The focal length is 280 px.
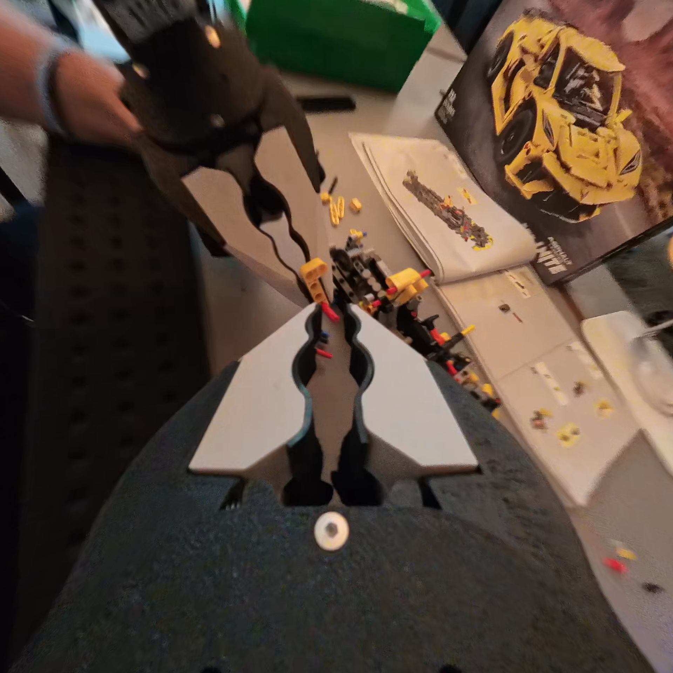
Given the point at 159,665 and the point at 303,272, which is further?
the point at 303,272

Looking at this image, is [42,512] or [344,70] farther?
[344,70]

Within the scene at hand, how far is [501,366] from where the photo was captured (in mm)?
325

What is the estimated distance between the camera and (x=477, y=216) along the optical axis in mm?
419

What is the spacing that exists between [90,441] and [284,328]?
15.0cm

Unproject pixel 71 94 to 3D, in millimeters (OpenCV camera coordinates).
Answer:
(-199, -182, 213)

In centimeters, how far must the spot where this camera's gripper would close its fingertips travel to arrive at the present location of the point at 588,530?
34.1

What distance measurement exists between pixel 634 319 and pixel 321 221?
22.93 inches

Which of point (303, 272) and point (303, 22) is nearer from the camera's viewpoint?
point (303, 272)

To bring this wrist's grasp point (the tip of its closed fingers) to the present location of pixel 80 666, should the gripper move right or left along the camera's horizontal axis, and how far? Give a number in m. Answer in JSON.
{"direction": "left", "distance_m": 0.033}

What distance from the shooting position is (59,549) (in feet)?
0.476

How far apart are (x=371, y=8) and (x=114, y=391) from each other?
1.798 ft

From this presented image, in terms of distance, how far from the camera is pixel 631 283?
6.597ft

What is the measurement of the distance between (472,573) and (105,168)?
343 mm

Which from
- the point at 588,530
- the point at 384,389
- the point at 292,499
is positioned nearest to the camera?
the point at 384,389

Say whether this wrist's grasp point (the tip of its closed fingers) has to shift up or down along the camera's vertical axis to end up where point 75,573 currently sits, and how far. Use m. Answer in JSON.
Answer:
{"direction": "down", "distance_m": 0.055}

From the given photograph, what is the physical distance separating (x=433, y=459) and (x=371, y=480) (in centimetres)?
18.5

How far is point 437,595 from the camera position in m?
0.042

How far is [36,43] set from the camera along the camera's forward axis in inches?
8.07

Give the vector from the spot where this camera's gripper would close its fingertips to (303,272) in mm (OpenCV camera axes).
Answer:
(-18, -21, 5)

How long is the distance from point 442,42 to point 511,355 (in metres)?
0.827

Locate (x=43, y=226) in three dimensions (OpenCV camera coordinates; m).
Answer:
(-0.213, -0.080, 0.206)

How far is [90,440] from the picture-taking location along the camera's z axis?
167 mm

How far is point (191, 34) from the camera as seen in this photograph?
0.147 m

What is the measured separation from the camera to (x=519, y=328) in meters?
0.360

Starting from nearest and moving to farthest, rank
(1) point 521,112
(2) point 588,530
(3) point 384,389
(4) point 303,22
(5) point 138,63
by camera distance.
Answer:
(3) point 384,389
(5) point 138,63
(2) point 588,530
(4) point 303,22
(1) point 521,112

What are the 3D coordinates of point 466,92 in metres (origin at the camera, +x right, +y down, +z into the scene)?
(0.215, -0.404, 0.466)
